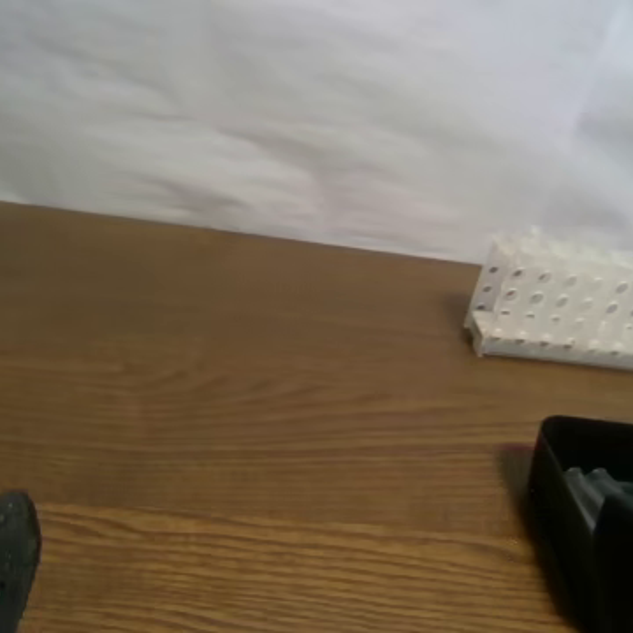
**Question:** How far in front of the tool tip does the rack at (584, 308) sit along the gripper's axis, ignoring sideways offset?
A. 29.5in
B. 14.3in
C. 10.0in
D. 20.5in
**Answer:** B

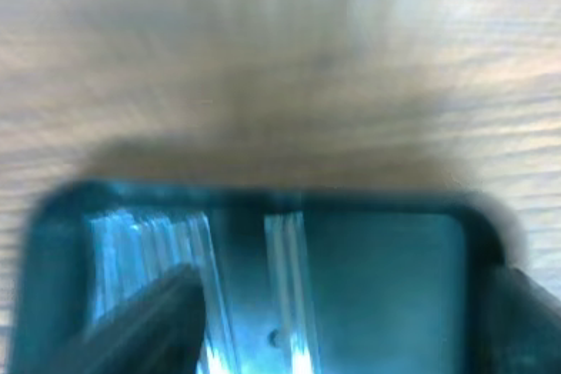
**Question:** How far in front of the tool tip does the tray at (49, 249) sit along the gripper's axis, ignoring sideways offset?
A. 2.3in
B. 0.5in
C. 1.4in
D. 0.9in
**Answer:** A

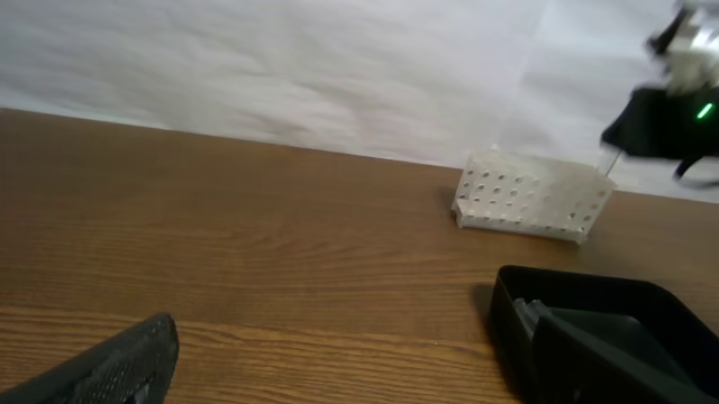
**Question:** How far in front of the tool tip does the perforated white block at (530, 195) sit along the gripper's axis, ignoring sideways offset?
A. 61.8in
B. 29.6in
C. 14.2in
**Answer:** C

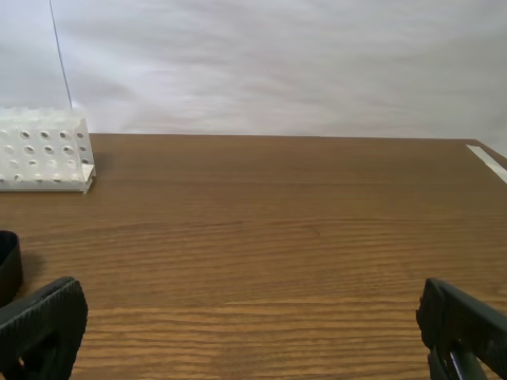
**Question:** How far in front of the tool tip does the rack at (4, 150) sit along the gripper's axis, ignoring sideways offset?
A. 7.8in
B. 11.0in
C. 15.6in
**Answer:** B

